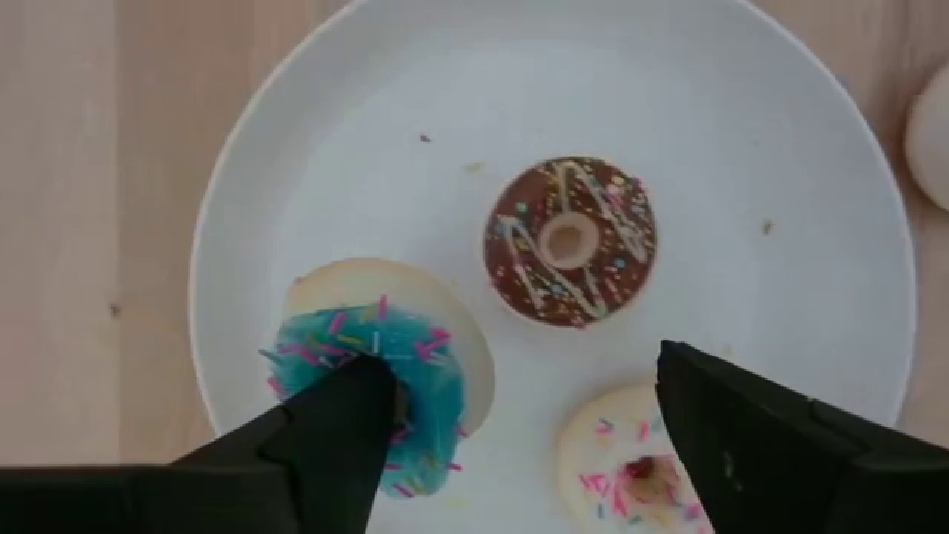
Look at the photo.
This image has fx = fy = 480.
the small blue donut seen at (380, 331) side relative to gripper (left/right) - left
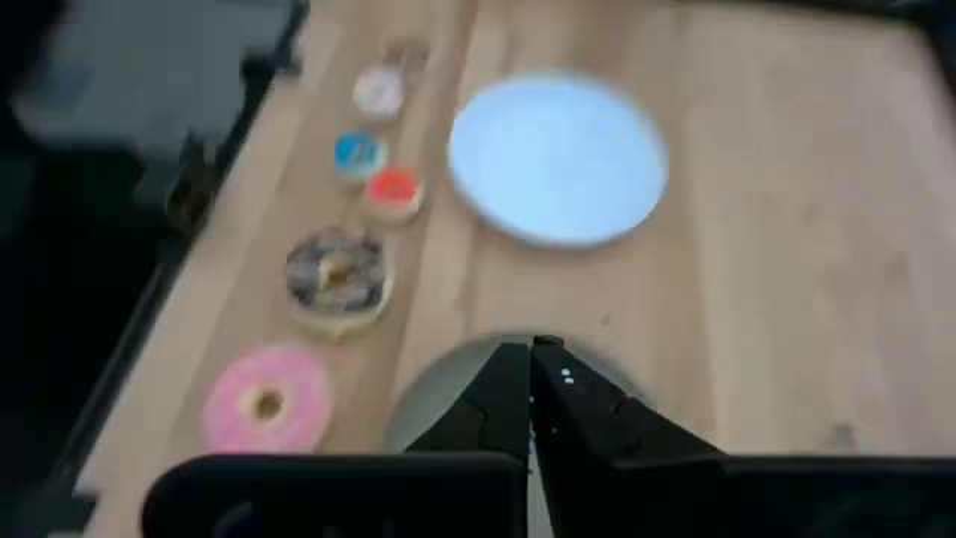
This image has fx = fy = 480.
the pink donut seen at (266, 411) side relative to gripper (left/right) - left
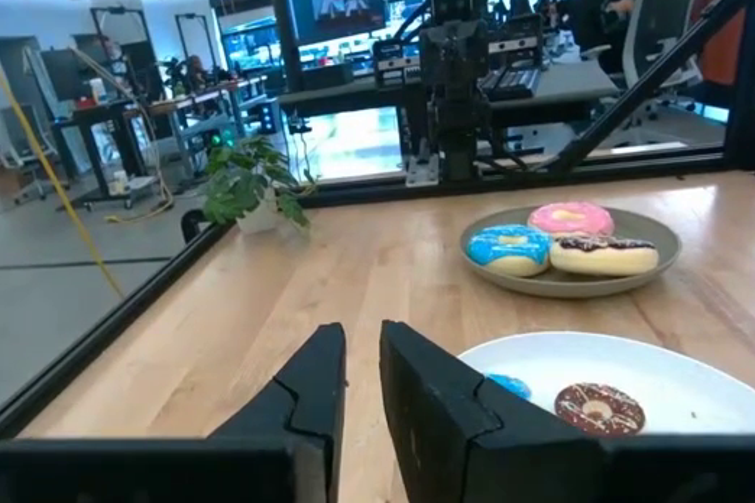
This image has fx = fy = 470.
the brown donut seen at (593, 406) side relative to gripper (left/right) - right
